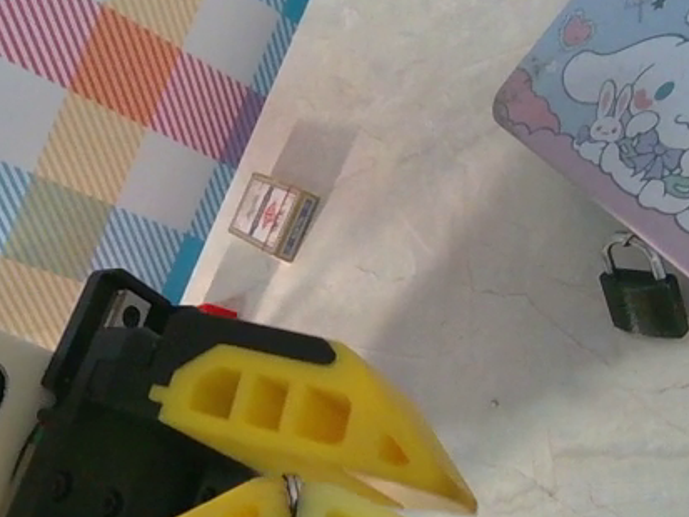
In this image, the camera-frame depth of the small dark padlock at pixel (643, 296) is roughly 11.4 in.
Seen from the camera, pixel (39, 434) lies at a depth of 5.6 in.
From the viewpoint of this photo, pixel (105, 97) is 24.8 in away.
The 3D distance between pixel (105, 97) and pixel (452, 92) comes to 14.1 in.
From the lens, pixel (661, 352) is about 11.9 in away.
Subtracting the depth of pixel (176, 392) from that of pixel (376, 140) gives 14.3 in.
